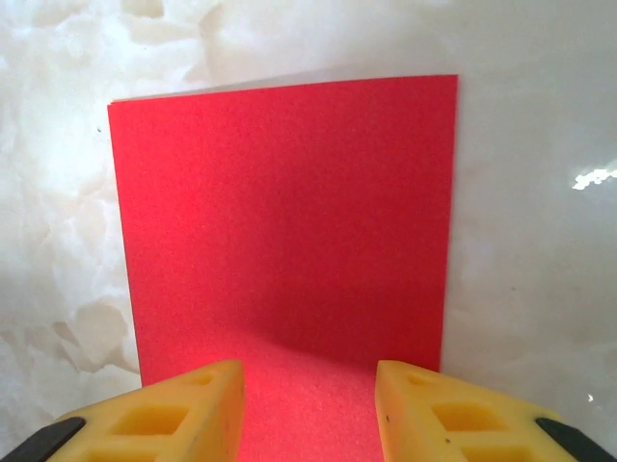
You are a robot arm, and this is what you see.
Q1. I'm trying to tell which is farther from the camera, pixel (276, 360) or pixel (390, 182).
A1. Pixel (276, 360).

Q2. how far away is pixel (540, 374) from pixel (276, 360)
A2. 2.5 in.

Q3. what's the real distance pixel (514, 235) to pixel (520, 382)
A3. 1.3 in.

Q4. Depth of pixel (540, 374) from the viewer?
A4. 3.1 in.

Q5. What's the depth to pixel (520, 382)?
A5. 3.2 in.

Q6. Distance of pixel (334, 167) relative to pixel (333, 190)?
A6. 0.2 in.

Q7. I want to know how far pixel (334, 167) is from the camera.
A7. 3.4 in.

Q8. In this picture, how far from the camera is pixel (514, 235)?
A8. 3.0 in.

